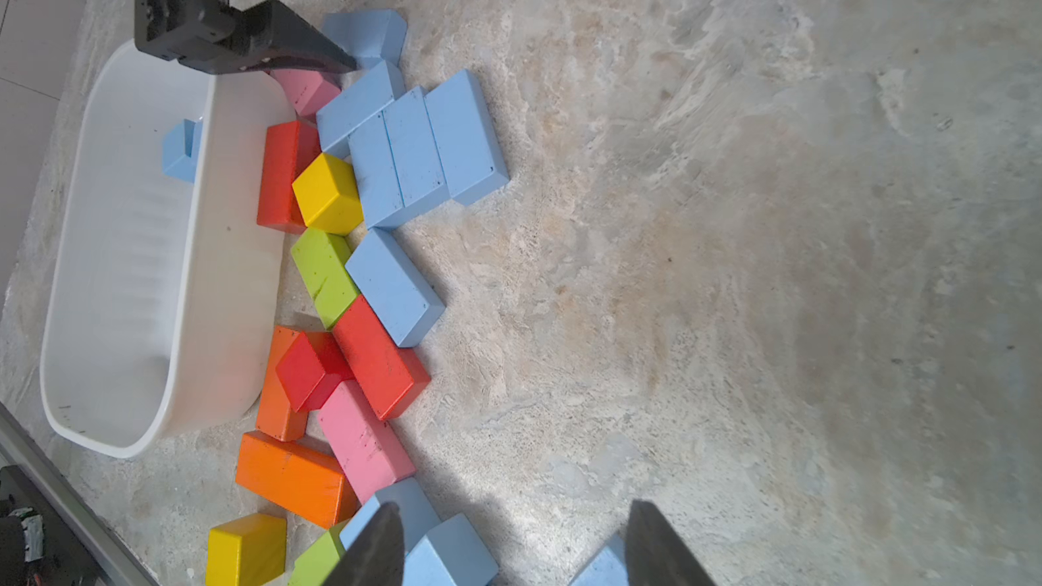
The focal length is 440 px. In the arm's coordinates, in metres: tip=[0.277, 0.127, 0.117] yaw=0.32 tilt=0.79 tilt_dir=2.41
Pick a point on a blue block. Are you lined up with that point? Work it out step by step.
Blue block: at (451, 567)
Where the gripper would land if it went straight down: (628, 446)
Gap right in the image ≈ -0.074 m
Gap up in the image ≈ -0.049 m
Image right, in the arm's axes = (cos(yaw), sin(yaw)) = (cos(0.32), sin(0.32)) = (0.949, 0.315)
Image up, in the arm's axes = (-sin(yaw), cos(yaw)) = (-0.315, 0.949)
Move = gap right · image right + gap up · image up = -0.074 · (0.949, 0.315) + (-0.049) · (-0.315, 0.949) = (-0.055, -0.070) m
Goal = tip + move = (0.277, 0.127) + (-0.055, -0.070) = (0.222, 0.057) m
Distance to move = √((-0.055)² + (-0.070)²) = 0.089 m
Lined up (within 0.02 m)? 0.089 ≥ 0.02, so no
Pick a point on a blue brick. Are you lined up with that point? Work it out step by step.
Blue brick: at (408, 306)
Where the gripper would land if it went straight down: (628, 446)
Gap right in the image ≈ -0.110 m
Gap up in the image ≈ 0.059 m
Image right, in the arm's axes = (cos(yaw), sin(yaw)) = (cos(0.32), sin(0.32)) = (0.949, 0.315)
Image up, in the arm's axes = (-sin(yaw), cos(yaw)) = (-0.315, 0.949)
Move = gap right · image right + gap up · image up = -0.110 · (0.949, 0.315) + 0.059 · (-0.315, 0.949) = (-0.123, 0.021) m
Goal = tip + move = (0.277, 0.127) + (-0.123, 0.021) = (0.154, 0.148) m
Distance to move = √((-0.123)² + 0.021²) = 0.125 m
Lined up (within 0.02 m)? 0.125 ≥ 0.02, so no
